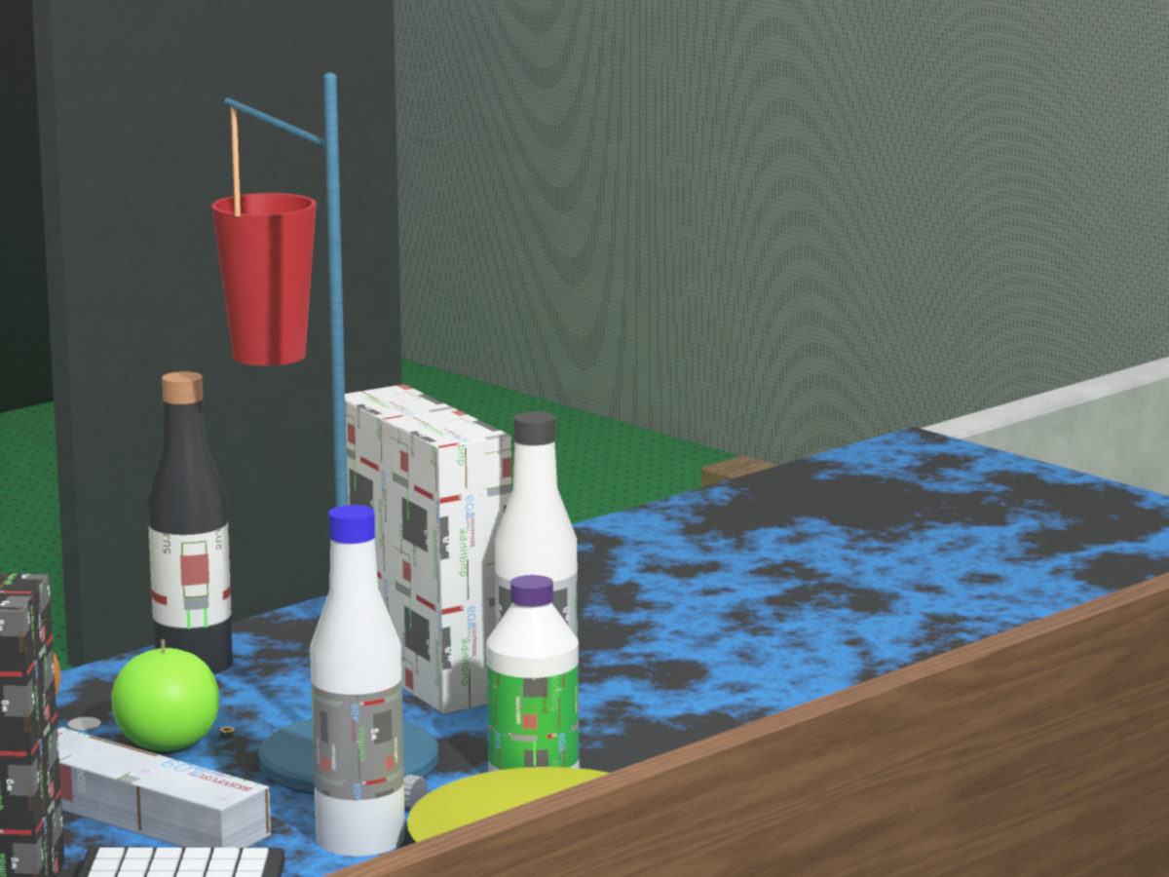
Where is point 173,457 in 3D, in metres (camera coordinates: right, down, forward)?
(-0.311, 0.014, 2.432)

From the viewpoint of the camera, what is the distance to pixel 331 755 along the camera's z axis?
2128 mm

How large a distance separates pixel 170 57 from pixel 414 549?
2.459 m

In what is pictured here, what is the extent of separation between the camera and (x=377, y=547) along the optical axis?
2.444 m

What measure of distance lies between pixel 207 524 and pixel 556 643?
35.2cm

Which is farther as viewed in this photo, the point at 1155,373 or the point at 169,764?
the point at 1155,373

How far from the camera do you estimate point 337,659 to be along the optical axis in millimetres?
2107

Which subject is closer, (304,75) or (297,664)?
(297,664)

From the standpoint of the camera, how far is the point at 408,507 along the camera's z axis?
7.834 ft

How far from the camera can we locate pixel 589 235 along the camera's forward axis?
6.098 metres

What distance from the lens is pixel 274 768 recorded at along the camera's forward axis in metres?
2.260

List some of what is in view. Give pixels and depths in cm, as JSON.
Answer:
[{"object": "coin", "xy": [84, 724], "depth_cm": 237.0}, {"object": "bottle", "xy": [189, 534], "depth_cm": 243.5}]

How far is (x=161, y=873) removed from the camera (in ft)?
6.815

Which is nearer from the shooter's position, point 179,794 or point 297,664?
point 179,794

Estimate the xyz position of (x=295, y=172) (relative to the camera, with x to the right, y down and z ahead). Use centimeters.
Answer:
(-44.2, -40.6, 491.7)

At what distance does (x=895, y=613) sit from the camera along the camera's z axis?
8.531ft

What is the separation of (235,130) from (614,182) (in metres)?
3.774

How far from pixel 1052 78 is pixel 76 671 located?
3050mm
